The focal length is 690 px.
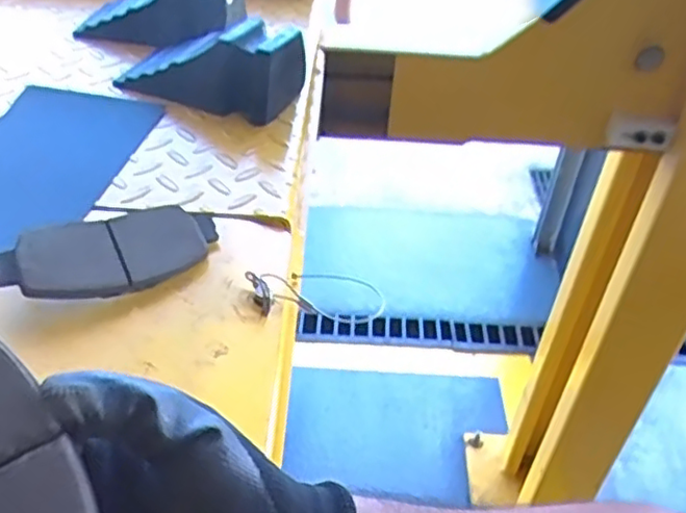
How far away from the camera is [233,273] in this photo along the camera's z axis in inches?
18.51

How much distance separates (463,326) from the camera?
2.200 metres

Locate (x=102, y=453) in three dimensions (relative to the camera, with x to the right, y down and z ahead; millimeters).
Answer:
(-91, 75, 259)

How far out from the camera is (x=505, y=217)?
2710 millimetres

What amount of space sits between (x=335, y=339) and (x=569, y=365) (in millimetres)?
788

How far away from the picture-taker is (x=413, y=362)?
6.957ft

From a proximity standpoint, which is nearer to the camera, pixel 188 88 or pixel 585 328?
pixel 188 88

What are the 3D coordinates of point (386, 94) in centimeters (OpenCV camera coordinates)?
(6.3, -23.3, 98.7)

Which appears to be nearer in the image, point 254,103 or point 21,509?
point 21,509

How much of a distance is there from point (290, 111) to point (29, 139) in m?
0.235

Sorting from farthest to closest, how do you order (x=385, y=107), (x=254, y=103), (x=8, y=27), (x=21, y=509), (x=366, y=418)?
(x=366, y=418)
(x=385, y=107)
(x=8, y=27)
(x=254, y=103)
(x=21, y=509)

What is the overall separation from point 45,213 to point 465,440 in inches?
60.22

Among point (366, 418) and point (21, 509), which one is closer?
point (21, 509)

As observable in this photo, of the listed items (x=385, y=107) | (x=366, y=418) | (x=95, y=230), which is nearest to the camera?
(x=95, y=230)

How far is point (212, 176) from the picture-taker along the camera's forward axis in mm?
564

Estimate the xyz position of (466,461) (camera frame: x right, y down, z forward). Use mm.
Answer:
(321, 532, 1775)

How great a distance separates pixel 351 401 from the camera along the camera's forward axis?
1883mm

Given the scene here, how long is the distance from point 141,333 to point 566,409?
1.294m

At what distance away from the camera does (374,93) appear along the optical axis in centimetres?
100.3

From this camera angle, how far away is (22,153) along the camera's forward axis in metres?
0.585

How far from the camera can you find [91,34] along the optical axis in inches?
30.53

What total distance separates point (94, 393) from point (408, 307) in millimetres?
2090

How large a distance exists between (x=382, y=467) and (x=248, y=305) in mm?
1427
